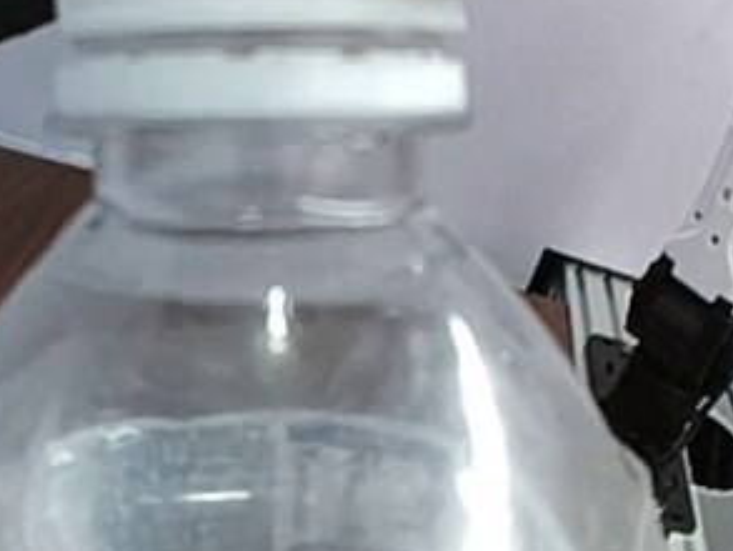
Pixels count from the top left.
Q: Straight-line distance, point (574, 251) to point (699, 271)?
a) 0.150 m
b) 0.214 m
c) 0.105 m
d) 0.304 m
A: d) 0.304 m
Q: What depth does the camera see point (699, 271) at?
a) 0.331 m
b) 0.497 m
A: b) 0.497 m
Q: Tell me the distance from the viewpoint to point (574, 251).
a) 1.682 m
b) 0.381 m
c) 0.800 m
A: c) 0.800 m
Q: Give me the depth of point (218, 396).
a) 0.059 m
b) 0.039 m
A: a) 0.059 m
